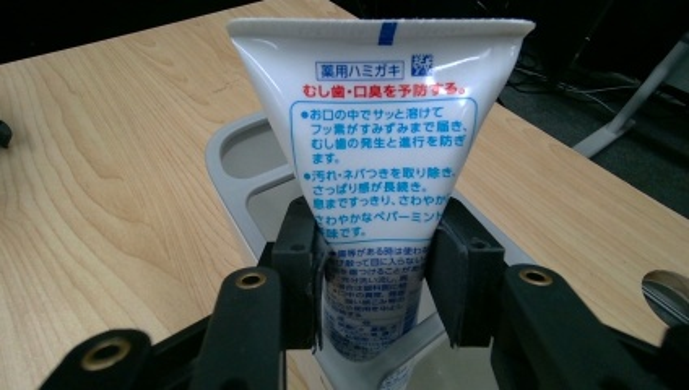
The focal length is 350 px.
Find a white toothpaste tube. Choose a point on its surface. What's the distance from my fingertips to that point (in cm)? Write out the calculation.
Where the fingertips would meet: at (371, 215), depth: about 11.2 cm
White toothpaste tube: at (379, 90), depth: about 7.2 cm
Ahead = object depth - fingertip depth = 7.2 - 11.2 = -4.0 cm
Right of the fingertips: about -0.2 cm
Down from the fingertips: about -2.8 cm
Total distance = sqrt(ahead^2 + right^2 + down^2) = sqrt((-4.0)^2 + (-0.2)^2 + (-2.8)^2) = 4.9 cm
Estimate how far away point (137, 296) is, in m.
0.217
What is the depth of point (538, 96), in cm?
159.1
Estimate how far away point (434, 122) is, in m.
0.075
